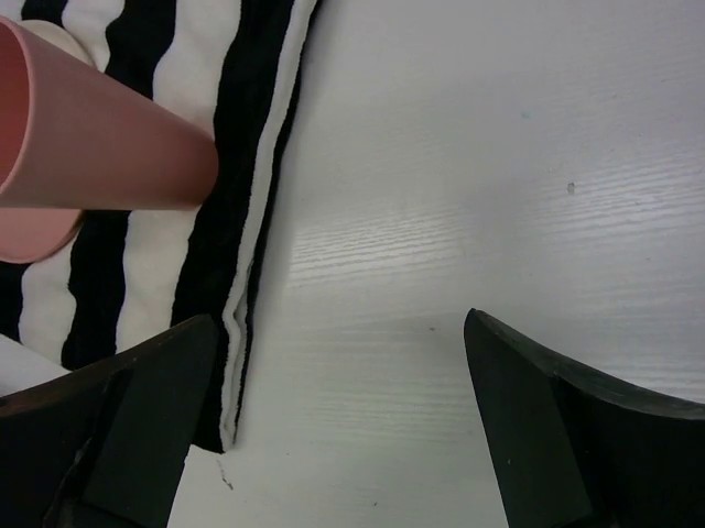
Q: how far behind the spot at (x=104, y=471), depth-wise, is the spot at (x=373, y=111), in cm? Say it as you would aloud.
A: Eighteen centimetres
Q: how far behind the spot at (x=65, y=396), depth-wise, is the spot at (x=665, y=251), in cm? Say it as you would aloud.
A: Twelve centimetres
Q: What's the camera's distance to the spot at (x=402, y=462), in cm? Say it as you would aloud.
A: Twenty-five centimetres
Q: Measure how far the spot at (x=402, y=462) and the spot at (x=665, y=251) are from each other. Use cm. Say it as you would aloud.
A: Eighteen centimetres
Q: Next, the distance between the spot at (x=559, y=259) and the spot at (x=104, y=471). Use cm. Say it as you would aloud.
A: Twenty-one centimetres
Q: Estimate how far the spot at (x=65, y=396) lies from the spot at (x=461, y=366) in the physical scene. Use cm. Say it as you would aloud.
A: Twenty centimetres
